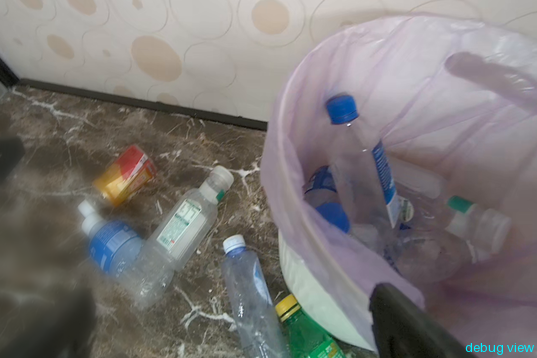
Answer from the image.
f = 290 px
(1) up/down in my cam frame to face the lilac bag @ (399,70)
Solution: up
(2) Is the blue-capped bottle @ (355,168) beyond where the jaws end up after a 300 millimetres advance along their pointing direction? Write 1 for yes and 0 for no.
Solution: 0
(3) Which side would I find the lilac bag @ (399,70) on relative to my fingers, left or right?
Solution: right
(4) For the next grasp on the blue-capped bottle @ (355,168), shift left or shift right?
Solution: right
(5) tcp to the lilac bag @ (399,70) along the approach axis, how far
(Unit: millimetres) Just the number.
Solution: 241
